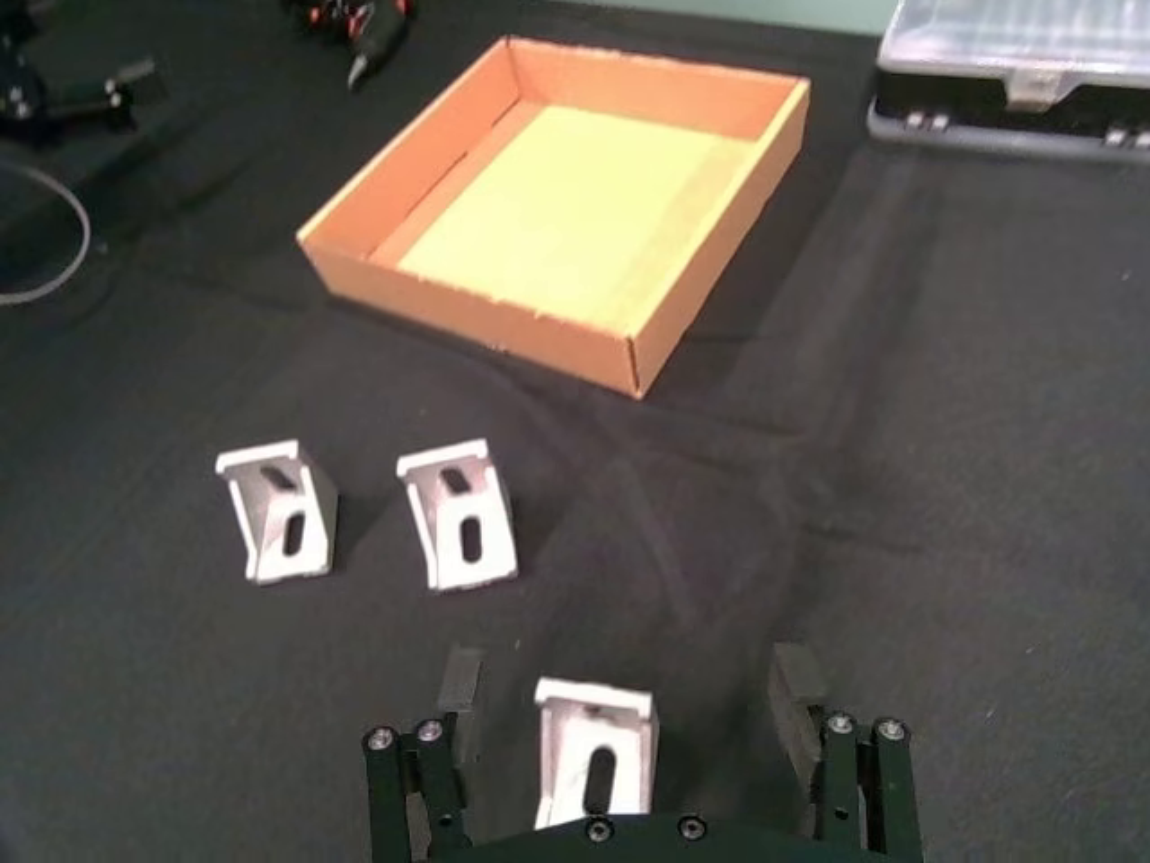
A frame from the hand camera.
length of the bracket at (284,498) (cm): 5.6
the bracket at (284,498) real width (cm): 4.0
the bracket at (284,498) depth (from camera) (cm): 30.8
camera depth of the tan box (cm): 40.1
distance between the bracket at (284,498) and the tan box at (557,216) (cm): 21.3
